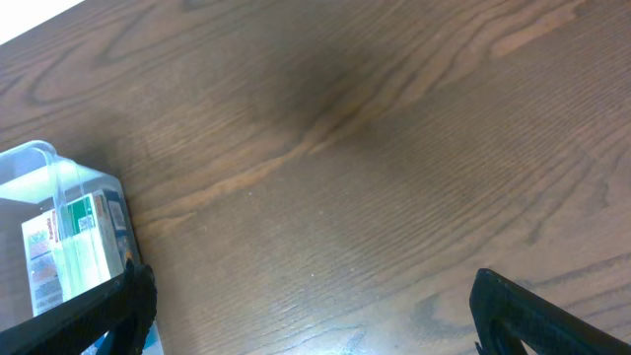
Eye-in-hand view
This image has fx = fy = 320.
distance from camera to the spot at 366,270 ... 315 millimeters
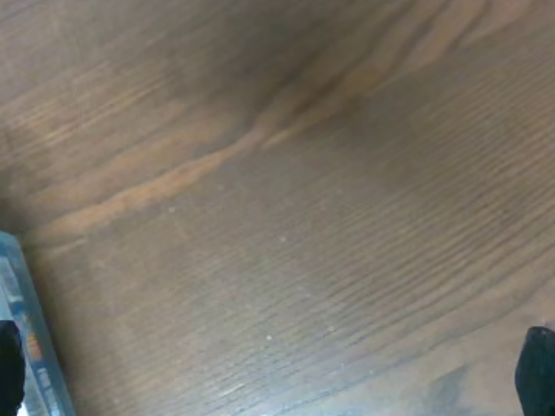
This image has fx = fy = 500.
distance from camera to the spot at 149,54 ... 367 millimeters
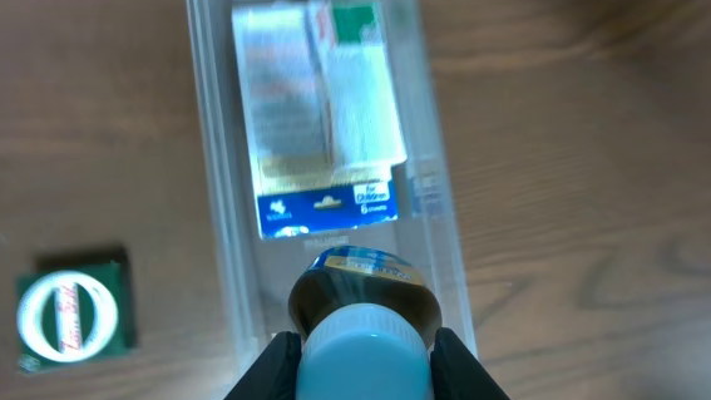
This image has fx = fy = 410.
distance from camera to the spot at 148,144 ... 304 millimeters
